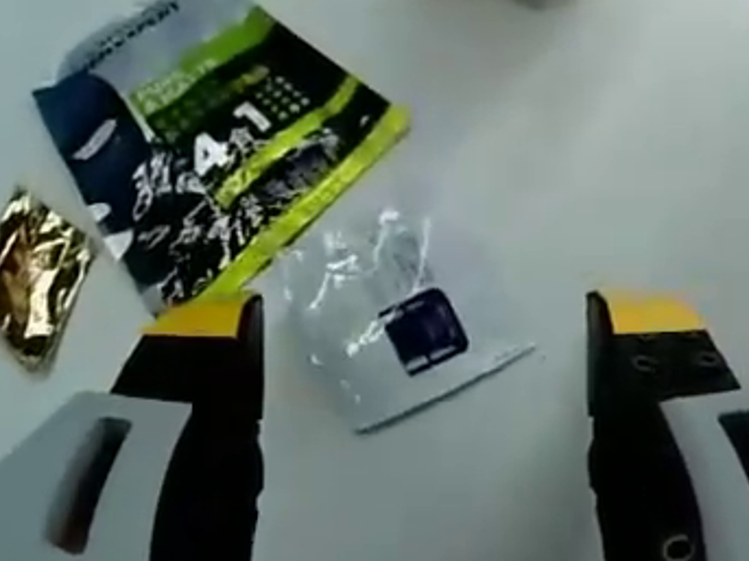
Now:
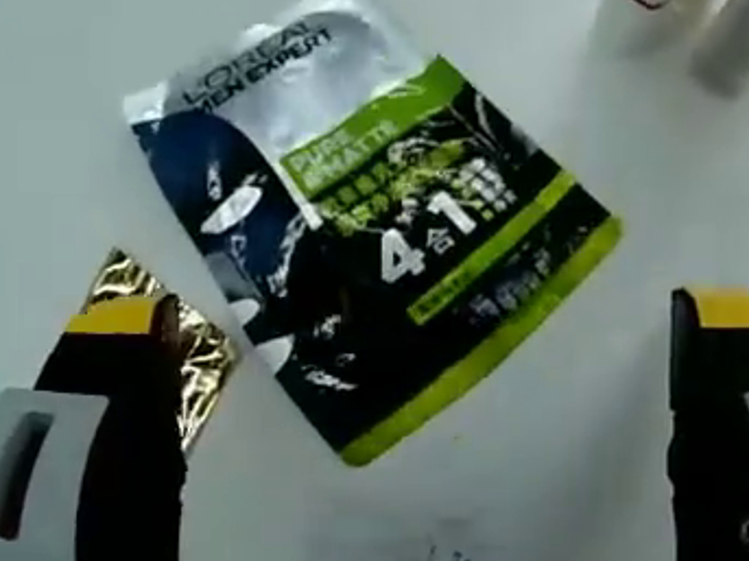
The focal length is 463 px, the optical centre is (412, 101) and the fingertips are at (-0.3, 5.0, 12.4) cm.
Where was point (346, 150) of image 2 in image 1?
[178, 82]
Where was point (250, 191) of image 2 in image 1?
[108, 123]
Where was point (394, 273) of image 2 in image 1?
[204, 166]
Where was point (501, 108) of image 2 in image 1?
[303, 37]
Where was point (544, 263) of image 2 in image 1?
[333, 150]
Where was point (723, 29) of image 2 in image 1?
out of view
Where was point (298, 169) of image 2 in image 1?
[141, 100]
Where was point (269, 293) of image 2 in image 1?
[118, 196]
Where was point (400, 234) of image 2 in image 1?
[210, 135]
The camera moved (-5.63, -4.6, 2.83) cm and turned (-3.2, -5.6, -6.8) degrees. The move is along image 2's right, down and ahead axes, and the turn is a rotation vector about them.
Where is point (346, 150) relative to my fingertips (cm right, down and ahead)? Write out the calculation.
In image 1: (178, 82)
Lens distortion: noticeable, but triangulation still works here
Without the rotation = (178, 82) rotated by (3.2, 5.6, 6.8) degrees = (236, 33)
Disparity in y = 33 - 150 = -117 px
Pixels from centre = 33 - 101 = -68 px
Depth = (focal length × move down - pixels from centre × move ahead) / disparity = (463 × (-4.6) - (-68) × 2.83) / (-117) = (-2129.8 - (-192.44)) / (-117) = -1937.36 / (-117) = 16.6 cm
Right of the camera = (x - centre x) × depth / focal length = (346 - 412) × 16.6 / 463 = -2.4 cm
Down from the camera = (y - centre y) × depth / focal length = (150 - 101) × 16.6 / 463 = 1.8 cm
Offset = (right, down, depth) - fingertips = (-2.4, 1.8, 16.6) - (-0.3, 5.0, 12.4) = (-2.1, -3.2, 4.2) cm
Would closing now pinch that exact spot? no
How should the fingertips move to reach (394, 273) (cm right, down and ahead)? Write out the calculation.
In image 1: (204, 166)
Lens distortion: noticeable, but triangulation still works here
Without the rotation = (204, 166) rotated by (3.2, 5.6, 6.8) degrees = (253, 117)
Disparity in y = 117 - 273 = -156 px
Pixels from centre = 117 - 101 = 16 px
Depth = (focal length × move down - pixels from centre × move ahead) / disparity = (463 × (-4.6) - 16 × 2.83) / (-156) = (-2129.8 - 45.28) / (-156) = -2175.08 / (-156) = 13.9 cm
Right of the camera ≈ -0.6 cm
Down from the camera ≈ 5.5 cm
Offset = (right, down, depth) - fingertips = (-0.6, 5.5, 13.9) - (-0.3, 5.0, 12.4) = (-0.3, 0.5, 1.5) cm
Would closing now pinch that exact spot? no
